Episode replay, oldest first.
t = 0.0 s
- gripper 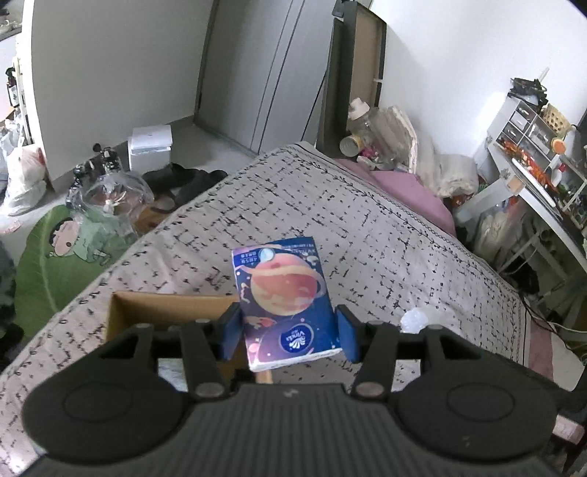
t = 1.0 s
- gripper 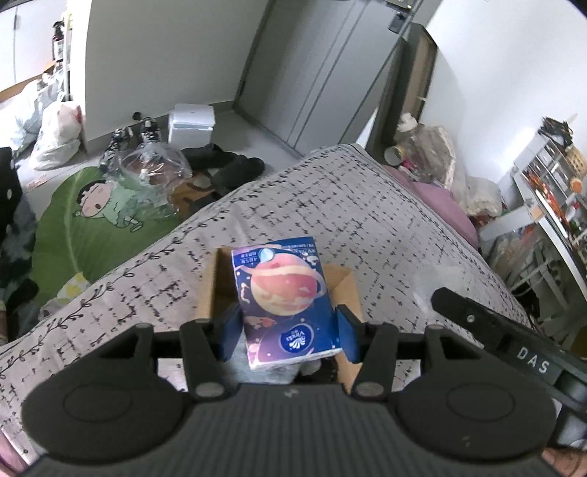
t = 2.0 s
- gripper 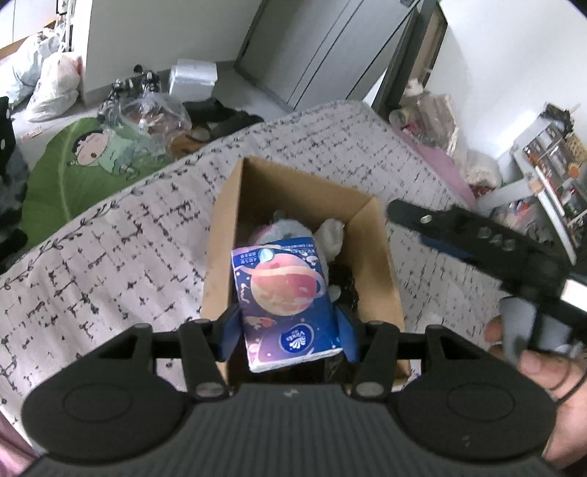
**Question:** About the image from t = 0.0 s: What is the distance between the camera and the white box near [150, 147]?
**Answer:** 102.8 cm

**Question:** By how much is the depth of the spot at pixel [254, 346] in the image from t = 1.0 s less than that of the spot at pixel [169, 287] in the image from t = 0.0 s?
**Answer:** 20.8 cm

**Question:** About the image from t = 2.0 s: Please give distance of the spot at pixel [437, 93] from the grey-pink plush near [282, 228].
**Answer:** 109.6 cm

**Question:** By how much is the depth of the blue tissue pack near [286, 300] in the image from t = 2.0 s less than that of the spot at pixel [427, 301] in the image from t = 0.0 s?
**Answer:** 29.9 cm

